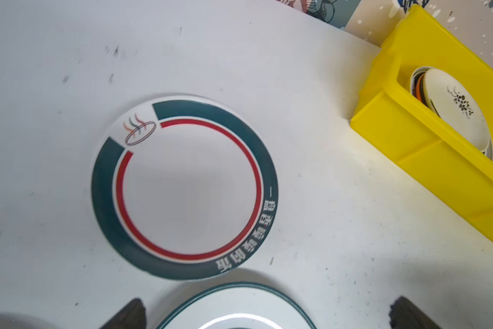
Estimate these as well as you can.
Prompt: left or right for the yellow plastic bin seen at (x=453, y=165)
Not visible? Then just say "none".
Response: Right

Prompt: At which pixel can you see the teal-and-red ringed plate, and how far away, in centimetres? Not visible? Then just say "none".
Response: (x=186, y=188), 25.6 cm

